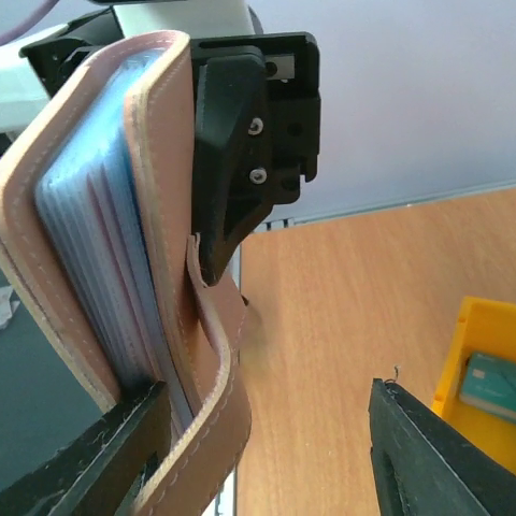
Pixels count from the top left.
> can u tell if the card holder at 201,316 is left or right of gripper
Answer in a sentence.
To line up with the card holder at 201,316, the gripper must shift left.
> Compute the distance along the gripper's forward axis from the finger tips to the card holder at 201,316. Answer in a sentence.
Depth-wise, along the approach, the card holder at 201,316 lies in front of the fingers by 0.007m.
